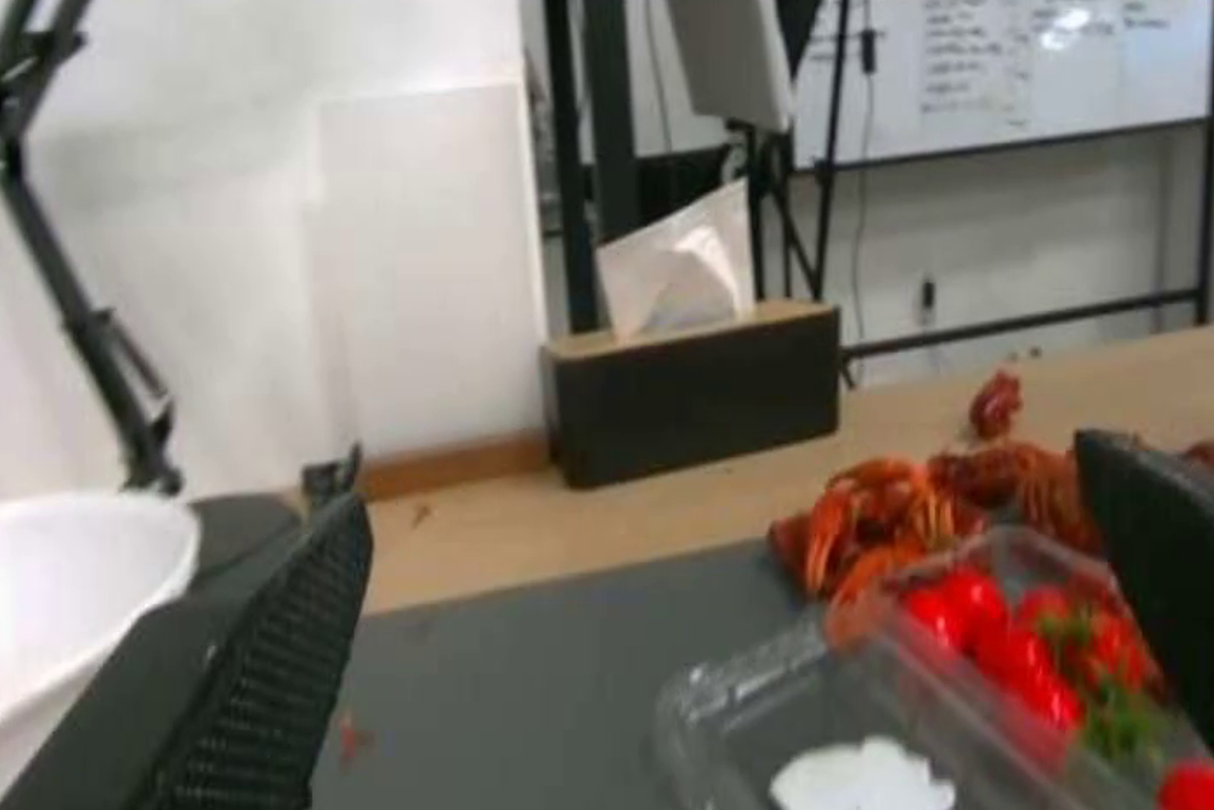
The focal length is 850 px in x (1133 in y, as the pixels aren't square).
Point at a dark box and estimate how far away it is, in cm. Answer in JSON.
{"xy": [667, 402], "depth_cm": 63.3}
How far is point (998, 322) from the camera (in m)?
2.97
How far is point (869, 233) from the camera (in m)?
2.80
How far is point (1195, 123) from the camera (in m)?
2.82
